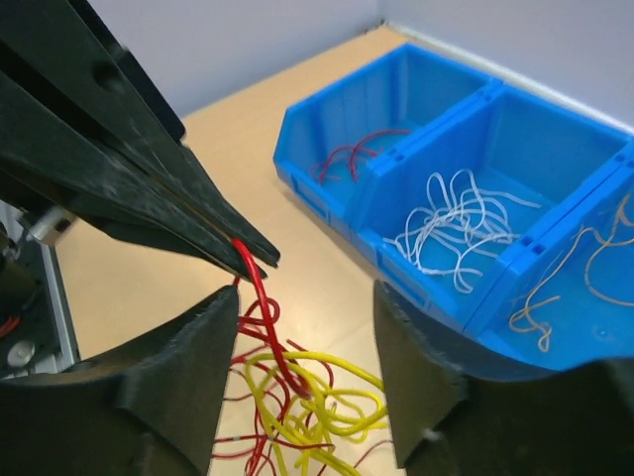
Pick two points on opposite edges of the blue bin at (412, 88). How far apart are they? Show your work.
True span ≈ 24.6 cm
Opposite edges: (297, 195), (436, 54)
Span in the image = √((436 - 297)² + (195 - 54)²) = 198 px
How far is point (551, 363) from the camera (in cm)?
35.0
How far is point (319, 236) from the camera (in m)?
0.480
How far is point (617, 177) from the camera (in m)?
0.331
